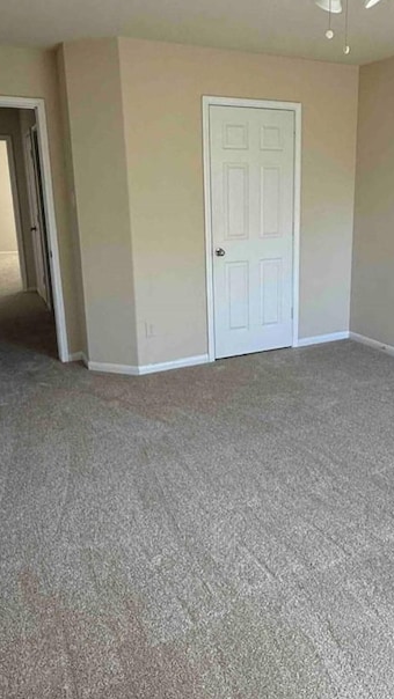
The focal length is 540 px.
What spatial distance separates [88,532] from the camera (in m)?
2.46

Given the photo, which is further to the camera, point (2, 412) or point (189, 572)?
point (2, 412)

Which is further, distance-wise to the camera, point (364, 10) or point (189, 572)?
point (364, 10)

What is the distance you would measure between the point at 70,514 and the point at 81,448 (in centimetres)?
63

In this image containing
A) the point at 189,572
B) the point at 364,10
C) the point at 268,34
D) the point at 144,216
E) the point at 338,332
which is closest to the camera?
the point at 189,572

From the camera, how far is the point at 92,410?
3.69 meters

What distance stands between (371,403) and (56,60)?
3.32 meters

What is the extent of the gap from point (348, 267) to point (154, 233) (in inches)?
73.8

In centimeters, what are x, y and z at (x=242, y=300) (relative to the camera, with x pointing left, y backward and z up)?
(-39, -449, 42)

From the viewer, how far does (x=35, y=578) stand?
222cm

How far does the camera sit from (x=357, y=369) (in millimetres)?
4207

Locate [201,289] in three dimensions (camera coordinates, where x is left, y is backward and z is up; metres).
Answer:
(-0.05, -4.32, 0.49)

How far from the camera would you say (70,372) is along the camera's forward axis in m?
4.38

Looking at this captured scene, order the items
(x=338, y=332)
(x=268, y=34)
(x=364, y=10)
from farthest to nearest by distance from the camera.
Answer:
(x=338, y=332)
(x=268, y=34)
(x=364, y=10)

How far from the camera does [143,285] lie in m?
4.12

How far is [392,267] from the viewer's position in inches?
171

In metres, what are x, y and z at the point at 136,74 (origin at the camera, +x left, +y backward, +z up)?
(0.41, -3.70, 1.90)

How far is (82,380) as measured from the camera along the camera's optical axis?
13.8 ft

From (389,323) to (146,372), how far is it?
2068mm

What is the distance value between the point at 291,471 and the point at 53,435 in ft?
4.70

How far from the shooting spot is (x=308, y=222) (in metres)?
4.54

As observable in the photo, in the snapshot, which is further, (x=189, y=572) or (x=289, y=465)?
(x=289, y=465)

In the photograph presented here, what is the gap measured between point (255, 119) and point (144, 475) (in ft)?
9.24
